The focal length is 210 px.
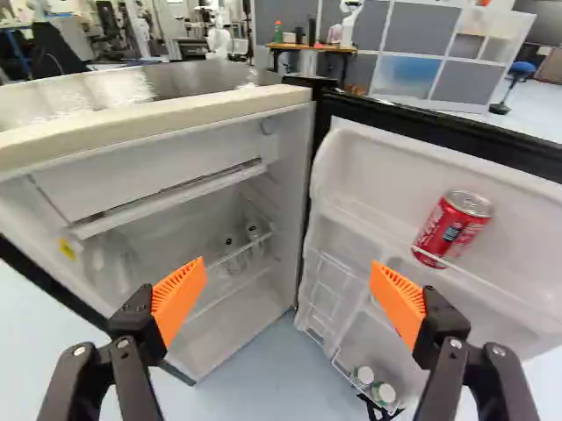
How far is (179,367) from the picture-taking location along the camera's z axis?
21.60 inches

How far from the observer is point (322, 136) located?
376 millimetres

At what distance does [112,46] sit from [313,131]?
8.739 meters

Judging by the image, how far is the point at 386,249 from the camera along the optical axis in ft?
1.099

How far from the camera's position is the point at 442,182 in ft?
0.929

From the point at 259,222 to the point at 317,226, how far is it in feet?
1.061

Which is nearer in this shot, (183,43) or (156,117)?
(156,117)

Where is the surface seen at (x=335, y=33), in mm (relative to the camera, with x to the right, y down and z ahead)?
(542, -2246, 2500)

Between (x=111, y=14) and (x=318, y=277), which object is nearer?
(x=318, y=277)

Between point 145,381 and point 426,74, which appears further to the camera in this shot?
point 426,74

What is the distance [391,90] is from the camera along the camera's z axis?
310.2cm

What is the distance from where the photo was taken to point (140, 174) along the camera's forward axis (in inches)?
12.49

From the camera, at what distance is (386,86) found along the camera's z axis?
10.064ft

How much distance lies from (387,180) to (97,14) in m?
8.776

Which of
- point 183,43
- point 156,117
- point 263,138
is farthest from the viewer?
point 183,43

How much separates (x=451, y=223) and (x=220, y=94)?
0.343 m

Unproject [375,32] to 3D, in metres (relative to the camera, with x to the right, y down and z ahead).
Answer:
(1.104, -2.419, 2.669)

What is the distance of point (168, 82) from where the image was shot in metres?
0.342

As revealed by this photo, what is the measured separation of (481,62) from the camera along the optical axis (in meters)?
2.737

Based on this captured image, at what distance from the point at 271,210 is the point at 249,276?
0.913 feet

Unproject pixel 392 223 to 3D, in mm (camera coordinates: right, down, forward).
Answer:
(170, 7, 350)

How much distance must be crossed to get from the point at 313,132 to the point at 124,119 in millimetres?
283

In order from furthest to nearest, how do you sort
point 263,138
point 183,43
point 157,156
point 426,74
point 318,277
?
point 183,43, point 426,74, point 318,277, point 263,138, point 157,156
